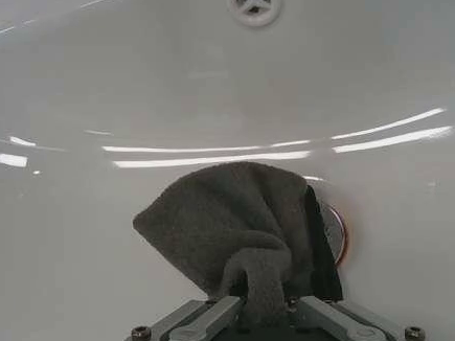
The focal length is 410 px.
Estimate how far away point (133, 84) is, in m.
0.252
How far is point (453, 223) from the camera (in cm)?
21.5
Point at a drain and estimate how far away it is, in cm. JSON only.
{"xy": [338, 233], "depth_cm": 22.9}
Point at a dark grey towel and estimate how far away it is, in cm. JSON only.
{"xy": [222, 225], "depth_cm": 20.2}
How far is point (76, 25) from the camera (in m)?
0.234
